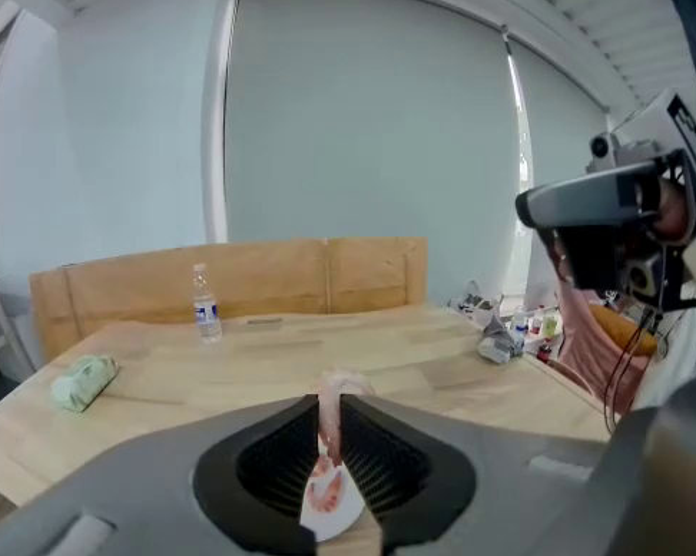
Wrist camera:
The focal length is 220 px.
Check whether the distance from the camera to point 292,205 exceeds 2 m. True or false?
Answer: False
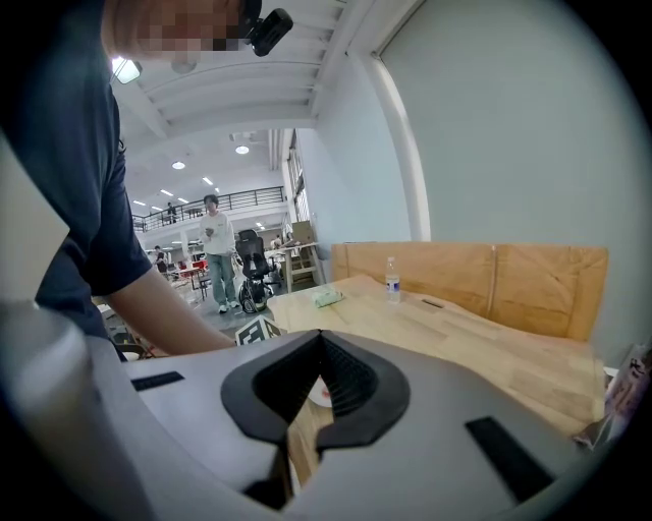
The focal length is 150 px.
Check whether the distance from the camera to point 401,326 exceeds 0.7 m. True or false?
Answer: False
